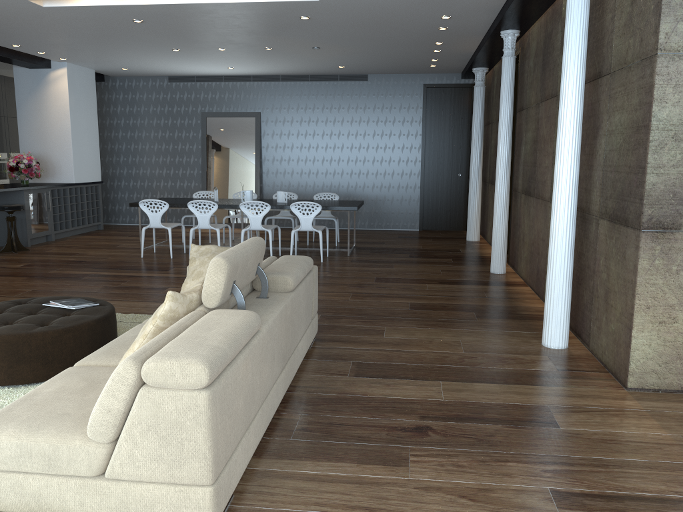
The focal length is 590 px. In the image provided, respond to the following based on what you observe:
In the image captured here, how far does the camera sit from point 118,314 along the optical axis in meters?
5.29

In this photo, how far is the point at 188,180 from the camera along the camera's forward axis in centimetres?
1208

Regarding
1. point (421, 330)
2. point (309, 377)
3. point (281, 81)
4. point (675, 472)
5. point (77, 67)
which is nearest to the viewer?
point (675, 472)

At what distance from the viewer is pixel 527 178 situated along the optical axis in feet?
22.6

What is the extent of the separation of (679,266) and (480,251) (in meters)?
5.67

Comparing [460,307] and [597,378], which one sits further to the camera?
[460,307]

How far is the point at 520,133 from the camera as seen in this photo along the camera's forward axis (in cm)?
737

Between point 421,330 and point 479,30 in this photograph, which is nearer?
point 421,330

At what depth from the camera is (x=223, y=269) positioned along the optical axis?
112 inches

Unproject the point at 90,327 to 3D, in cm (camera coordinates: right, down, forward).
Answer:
(-163, 47, 384)

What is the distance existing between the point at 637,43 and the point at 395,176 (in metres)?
8.00

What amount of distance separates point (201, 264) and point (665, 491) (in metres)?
3.21

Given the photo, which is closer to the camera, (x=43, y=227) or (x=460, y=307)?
(x=460, y=307)

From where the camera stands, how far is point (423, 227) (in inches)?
464

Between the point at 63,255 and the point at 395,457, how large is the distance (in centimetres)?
722

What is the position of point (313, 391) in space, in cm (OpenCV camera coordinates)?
(-17, 83, 362)

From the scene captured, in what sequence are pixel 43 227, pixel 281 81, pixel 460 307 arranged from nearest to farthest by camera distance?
pixel 460 307, pixel 43 227, pixel 281 81

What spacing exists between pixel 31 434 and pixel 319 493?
45.9 inches

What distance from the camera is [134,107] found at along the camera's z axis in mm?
11951

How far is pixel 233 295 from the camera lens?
9.84ft

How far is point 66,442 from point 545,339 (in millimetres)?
3463

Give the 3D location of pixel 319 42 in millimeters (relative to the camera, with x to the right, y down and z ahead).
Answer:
(-302, -2975, 8232)

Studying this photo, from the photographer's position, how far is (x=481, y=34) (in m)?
7.63
